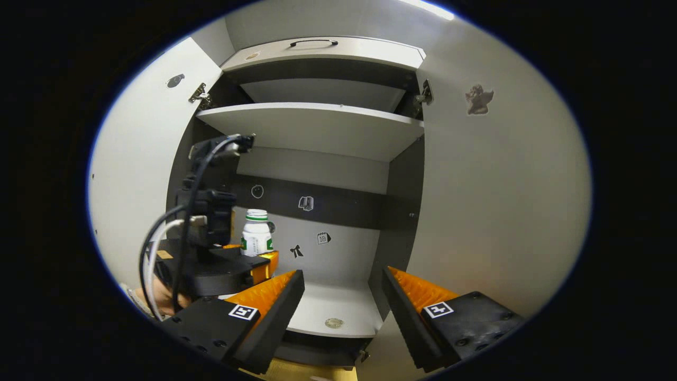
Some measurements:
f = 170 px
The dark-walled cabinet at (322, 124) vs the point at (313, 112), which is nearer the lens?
the point at (313, 112)
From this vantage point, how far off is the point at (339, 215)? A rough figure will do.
around 48 cm
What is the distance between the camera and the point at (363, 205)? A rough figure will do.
around 48 cm
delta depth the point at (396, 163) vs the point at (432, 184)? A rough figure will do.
around 23 cm
